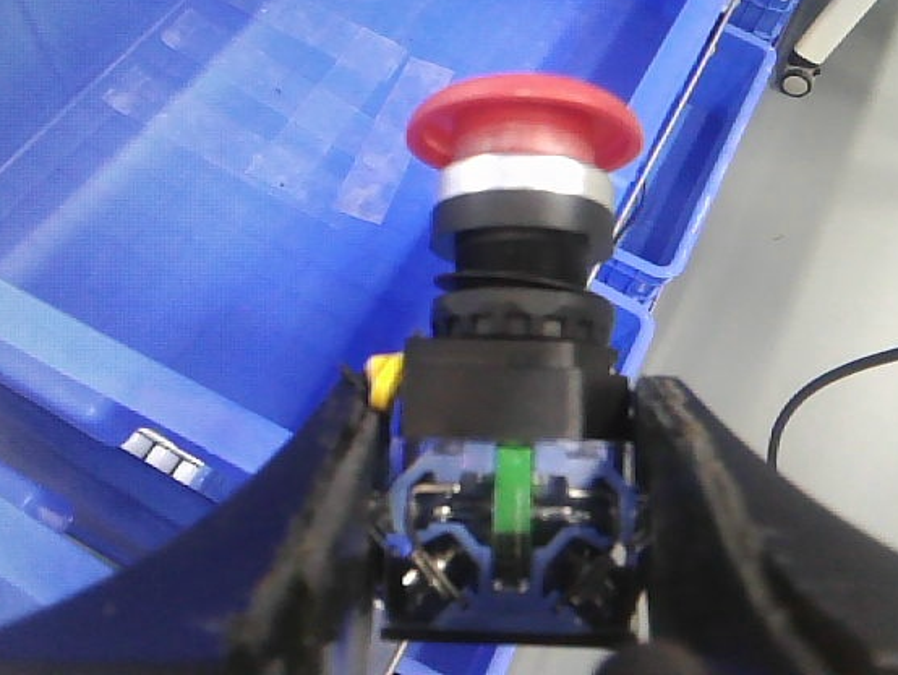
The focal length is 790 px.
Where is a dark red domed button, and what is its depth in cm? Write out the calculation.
Position in the image: (498, 114)
Edges: (412, 118), (637, 122)
Apparent size = √((637 − 412)² + (122 − 118)²) = 225 px
Physical size ≈ 3.5 cm
Depth = focal length × physical size / apparent size = 790 × 3.5 / 225 = 12.3 cm
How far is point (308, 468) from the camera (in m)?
0.088
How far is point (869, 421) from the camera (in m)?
1.319
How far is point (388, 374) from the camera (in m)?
0.112
